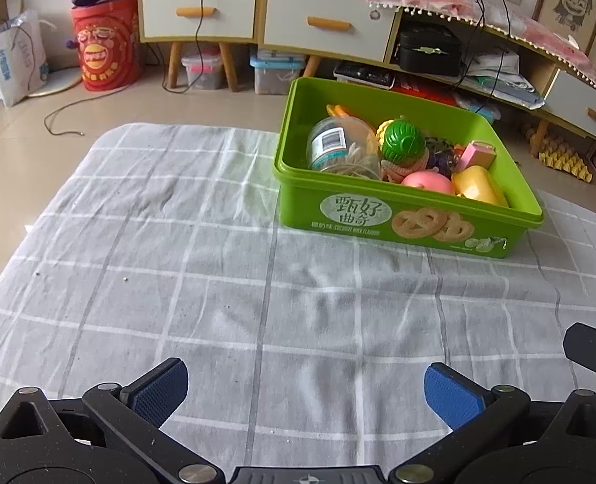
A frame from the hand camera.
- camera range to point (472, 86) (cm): 97.2
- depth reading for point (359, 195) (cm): 29.1
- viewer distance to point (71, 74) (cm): 123.0
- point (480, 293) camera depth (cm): 29.7
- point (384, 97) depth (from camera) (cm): 41.8
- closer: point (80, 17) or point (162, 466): point (162, 466)
